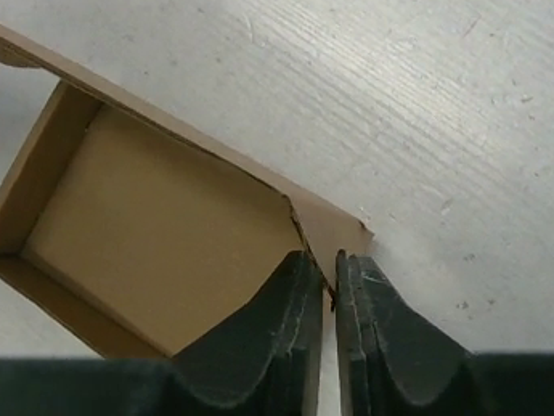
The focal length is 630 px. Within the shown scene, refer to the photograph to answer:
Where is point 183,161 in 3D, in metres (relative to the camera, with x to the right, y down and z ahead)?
(-0.035, -0.018, 0.246)

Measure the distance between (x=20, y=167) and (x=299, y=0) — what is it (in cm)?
12.8

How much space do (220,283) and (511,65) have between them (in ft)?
0.46

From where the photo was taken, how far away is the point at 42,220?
0.884 feet

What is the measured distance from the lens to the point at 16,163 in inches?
9.79

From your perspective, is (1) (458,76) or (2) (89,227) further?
(2) (89,227)

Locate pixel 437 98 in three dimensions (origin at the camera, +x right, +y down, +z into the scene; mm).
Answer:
(63, -43, 241)

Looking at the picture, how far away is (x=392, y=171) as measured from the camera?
0.805ft

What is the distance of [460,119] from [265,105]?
7.9cm

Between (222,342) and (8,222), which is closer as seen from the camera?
(222,342)

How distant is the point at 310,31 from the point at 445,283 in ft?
0.38

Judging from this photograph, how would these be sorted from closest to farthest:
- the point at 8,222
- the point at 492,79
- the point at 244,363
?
the point at 244,363, the point at 492,79, the point at 8,222

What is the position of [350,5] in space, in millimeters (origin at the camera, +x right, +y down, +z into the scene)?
(30, -82, 251)

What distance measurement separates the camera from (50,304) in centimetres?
25.3

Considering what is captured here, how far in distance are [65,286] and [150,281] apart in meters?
0.04

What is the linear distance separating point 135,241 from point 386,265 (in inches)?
3.87

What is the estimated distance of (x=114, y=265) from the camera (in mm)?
258

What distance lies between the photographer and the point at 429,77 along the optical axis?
0.795 feet

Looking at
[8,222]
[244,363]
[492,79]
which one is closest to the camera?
[244,363]

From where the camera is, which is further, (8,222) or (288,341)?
(8,222)

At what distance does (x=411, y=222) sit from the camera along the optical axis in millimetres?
243

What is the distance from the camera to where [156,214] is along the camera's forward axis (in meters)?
0.25

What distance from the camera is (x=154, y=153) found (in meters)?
0.25
